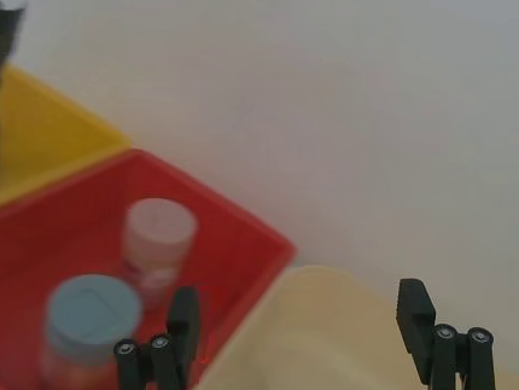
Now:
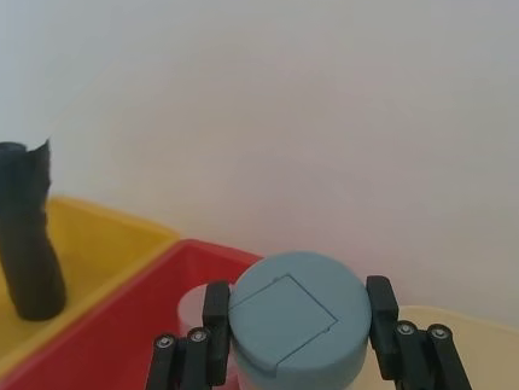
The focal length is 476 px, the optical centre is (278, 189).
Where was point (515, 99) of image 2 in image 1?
[398, 113]
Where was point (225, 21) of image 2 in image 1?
out of view
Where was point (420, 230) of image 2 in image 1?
[291, 193]
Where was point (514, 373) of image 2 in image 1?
[331, 320]
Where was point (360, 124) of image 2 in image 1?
[270, 89]
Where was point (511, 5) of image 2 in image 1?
[419, 39]
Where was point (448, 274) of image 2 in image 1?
[301, 235]
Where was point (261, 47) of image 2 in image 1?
out of view
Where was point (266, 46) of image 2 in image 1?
out of view
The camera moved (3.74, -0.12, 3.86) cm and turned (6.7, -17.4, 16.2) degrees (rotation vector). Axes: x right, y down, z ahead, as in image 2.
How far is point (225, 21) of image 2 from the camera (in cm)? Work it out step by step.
Match in image 1: out of view, so can't triangulate
Estimated depth ≈ 40.5 cm
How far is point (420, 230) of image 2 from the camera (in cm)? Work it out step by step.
Match in image 1: (291, 193)
Lens distortion: small
Without the rotation = (291, 193) rotated by (-6.7, 17.4, -16.2) degrees = (449, 225)
Shift in x = 449 - 420 = 29 px
Pixels from centre = 449 - 278 = 171 px
Depth = (focal length * move right - pixels from centre * move ahead) / shift = (476 * 3.74 - 171 * 3.86) / 29 = (1780.24 - 660.06) / 29 = 1120.18 / 29 = 38.6 cm
